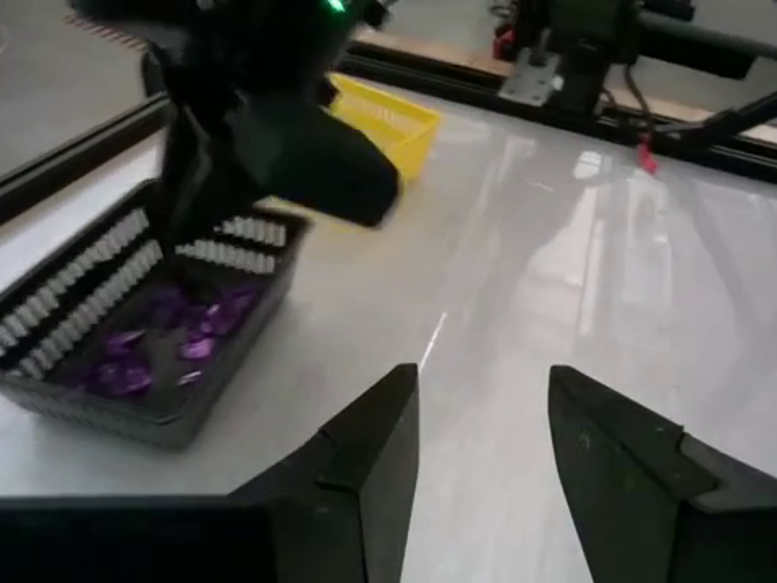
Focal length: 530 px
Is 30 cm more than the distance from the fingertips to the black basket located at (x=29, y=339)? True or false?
True

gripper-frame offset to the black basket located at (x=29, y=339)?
Left: 21.3 cm; down: 5.2 cm; forward: 13.7 cm

